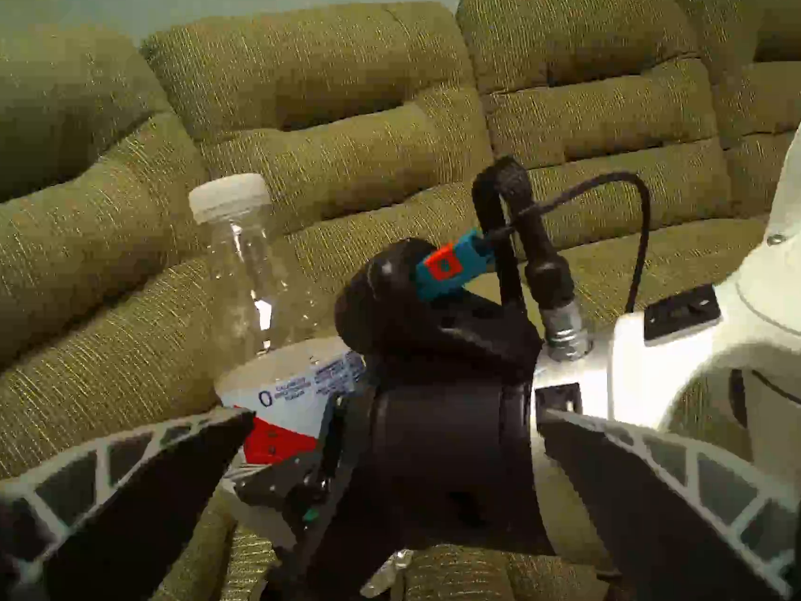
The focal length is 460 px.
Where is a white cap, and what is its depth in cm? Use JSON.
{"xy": [230, 195], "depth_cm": 18.9}
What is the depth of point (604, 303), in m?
0.71
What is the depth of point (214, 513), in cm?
32.6
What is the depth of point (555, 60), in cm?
104.7
